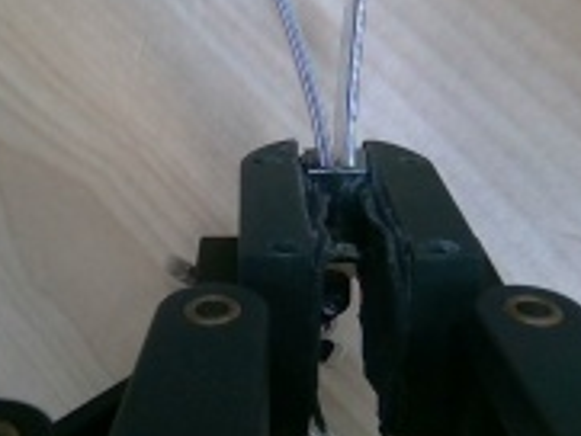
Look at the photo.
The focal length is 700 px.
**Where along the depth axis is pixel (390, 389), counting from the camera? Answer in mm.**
86

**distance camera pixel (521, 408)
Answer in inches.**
2.5

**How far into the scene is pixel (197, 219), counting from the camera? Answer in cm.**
15.1

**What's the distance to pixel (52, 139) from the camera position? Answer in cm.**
15.4

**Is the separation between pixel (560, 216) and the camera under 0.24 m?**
yes

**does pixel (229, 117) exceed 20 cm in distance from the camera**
no

